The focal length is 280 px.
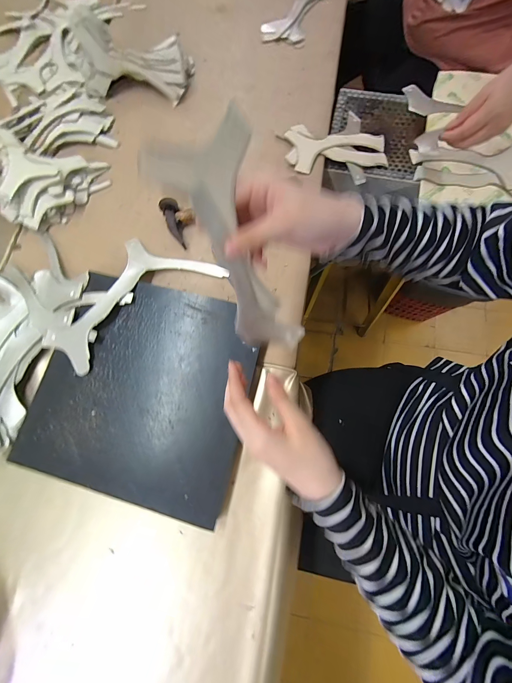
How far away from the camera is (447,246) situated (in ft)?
1.042

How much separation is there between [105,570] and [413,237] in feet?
1.784

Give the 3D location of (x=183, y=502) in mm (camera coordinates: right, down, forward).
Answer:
(-92, 204, 357)

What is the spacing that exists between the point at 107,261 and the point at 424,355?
3.735ft

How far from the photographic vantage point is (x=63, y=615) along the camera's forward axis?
1.147ft

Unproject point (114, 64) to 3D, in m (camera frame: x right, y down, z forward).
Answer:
(-0.271, -0.531, 0.538)

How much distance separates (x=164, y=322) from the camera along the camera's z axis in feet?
1.386

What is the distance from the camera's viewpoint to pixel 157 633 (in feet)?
1.118

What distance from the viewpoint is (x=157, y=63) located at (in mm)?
547

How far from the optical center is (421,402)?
43.9cm

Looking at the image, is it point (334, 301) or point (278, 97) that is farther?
point (334, 301)

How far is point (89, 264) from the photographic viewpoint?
0.461m

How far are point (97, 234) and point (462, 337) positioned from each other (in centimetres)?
127.5

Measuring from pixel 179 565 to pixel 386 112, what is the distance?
0.844 meters

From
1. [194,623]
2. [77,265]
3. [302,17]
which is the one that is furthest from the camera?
[302,17]

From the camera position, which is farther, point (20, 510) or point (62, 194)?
point (62, 194)

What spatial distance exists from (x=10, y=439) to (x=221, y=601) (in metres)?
0.356

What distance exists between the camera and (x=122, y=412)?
0.393 metres

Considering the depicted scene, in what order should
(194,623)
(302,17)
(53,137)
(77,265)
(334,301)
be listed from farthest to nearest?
(334,301) > (302,17) > (53,137) > (77,265) > (194,623)

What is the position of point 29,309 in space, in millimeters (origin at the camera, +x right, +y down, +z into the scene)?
(-357, -50, 443)

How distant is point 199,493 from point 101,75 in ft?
2.520

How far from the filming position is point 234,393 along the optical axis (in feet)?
0.903

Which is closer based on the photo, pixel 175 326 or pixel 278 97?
pixel 175 326
